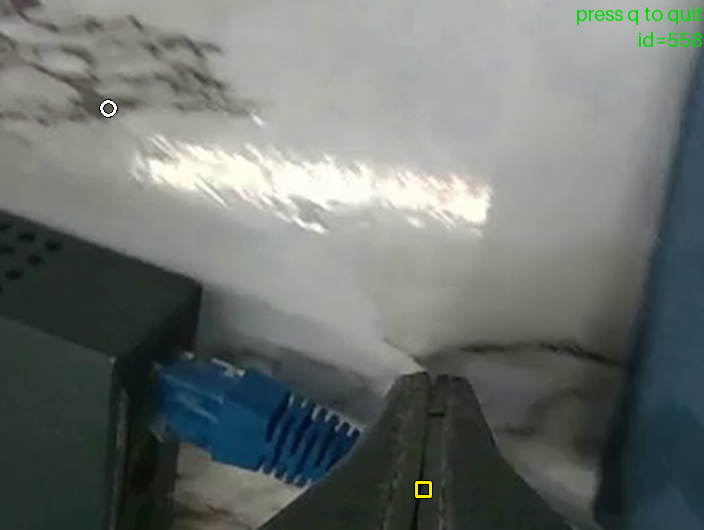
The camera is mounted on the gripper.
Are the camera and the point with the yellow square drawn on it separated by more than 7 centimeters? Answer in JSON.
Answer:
{"result": true}
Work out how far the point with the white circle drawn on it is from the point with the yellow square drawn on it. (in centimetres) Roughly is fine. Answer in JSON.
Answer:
{"result_cm": 8}
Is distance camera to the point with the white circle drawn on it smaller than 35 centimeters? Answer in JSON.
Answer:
{"result": true}
